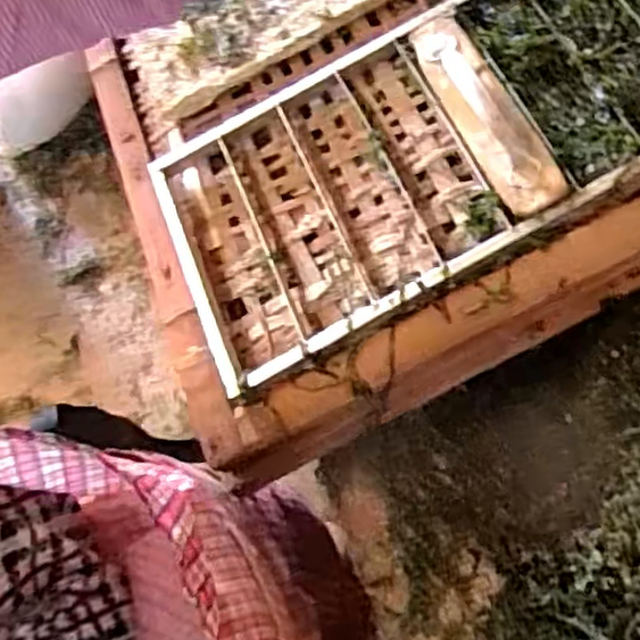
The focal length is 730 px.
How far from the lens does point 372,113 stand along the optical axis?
2.230 ft

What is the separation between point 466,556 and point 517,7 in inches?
18.81

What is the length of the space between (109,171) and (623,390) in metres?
1.57

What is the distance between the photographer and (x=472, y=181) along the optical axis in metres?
0.62

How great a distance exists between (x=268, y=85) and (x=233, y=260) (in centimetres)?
19.2

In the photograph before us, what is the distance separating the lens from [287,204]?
0.68 metres

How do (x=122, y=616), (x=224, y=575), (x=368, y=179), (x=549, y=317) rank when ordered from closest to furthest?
(x=122, y=616)
(x=224, y=575)
(x=549, y=317)
(x=368, y=179)

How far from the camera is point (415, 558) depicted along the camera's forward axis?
623 mm

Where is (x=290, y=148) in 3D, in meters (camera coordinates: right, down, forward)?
(-0.027, -0.166, 0.699)

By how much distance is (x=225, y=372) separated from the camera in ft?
2.10

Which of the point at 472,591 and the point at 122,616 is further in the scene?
the point at 472,591

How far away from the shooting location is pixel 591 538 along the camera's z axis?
54.3 cm

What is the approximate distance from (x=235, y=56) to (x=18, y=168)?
4.371 feet

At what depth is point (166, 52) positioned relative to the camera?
76.6 centimetres

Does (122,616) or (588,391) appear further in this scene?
(588,391)

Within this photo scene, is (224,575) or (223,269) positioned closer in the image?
(224,575)

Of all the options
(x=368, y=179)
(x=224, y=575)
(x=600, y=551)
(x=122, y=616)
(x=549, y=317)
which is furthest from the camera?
(x=368, y=179)

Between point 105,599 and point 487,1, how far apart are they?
21.95 inches

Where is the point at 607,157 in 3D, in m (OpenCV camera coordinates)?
(0.235, -0.132, 0.559)

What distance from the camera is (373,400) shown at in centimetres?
61.2

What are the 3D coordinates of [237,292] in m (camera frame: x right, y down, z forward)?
(-0.071, -0.028, 0.679)

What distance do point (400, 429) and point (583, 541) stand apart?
0.614ft

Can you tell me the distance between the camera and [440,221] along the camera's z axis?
24.36 inches
